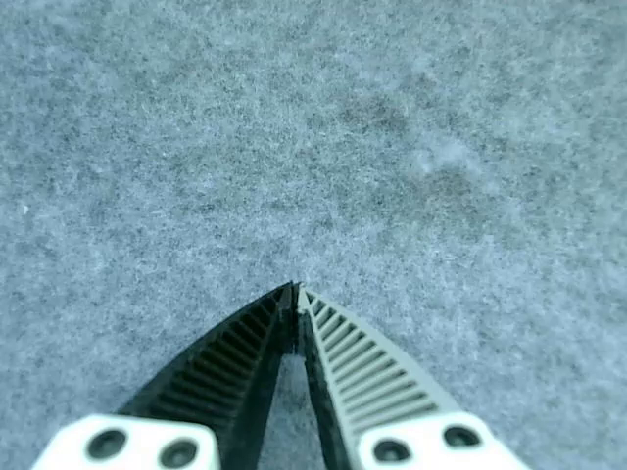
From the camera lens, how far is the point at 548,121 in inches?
5.29

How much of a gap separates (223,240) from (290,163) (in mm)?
31

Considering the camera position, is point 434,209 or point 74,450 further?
point 434,209

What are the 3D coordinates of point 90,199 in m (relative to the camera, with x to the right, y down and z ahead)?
(-0.074, -0.012, 0.146)

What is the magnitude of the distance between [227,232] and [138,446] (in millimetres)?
70

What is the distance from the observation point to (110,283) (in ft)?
0.476

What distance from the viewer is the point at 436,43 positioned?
5.46 inches

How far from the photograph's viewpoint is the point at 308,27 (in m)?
0.141

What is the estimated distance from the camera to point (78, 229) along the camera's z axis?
148 millimetres

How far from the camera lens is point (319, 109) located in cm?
13.9

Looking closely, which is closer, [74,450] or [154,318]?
[74,450]

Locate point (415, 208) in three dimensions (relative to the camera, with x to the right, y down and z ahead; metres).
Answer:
(0.030, -0.009, 0.133)

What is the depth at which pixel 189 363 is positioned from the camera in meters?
0.102

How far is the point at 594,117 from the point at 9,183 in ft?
0.614

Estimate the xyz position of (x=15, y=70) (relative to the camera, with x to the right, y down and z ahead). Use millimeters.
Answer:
(-97, -54, 143)

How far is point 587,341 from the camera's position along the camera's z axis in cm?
12.3

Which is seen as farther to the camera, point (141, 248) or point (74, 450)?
point (141, 248)

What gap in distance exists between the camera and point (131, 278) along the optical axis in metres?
0.145

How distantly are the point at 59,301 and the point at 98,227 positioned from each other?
27 millimetres

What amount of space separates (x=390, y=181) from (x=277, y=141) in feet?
0.122

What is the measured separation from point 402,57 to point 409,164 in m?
0.035
